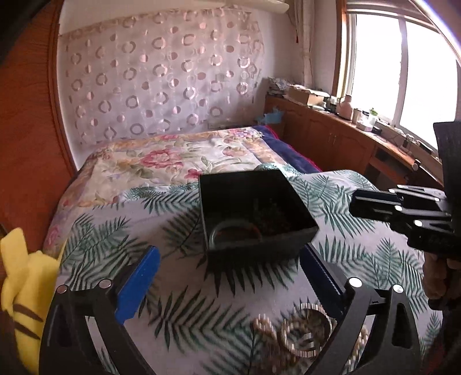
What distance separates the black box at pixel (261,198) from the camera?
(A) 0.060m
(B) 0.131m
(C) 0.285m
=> (C) 0.285m
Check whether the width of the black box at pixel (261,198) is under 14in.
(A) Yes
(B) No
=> (A) Yes
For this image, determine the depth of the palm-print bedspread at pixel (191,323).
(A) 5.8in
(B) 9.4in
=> (A) 5.8in
